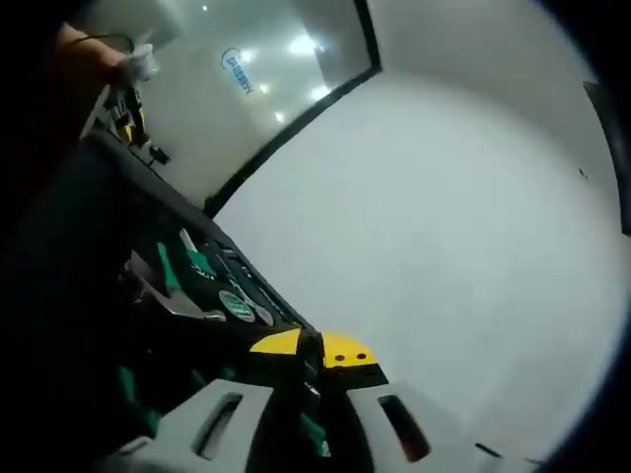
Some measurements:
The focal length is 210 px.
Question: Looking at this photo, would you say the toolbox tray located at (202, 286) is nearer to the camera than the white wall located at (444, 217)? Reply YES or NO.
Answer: YES

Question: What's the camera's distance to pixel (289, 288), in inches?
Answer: 26.7 inches

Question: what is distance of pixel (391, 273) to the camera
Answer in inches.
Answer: 23.6 inches

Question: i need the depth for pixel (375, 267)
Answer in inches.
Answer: 24.5 inches

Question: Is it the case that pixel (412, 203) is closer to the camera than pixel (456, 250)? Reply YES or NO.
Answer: NO

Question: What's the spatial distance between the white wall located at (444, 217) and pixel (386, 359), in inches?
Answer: 19.4 inches

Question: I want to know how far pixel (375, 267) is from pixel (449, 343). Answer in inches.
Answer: 13.5 inches

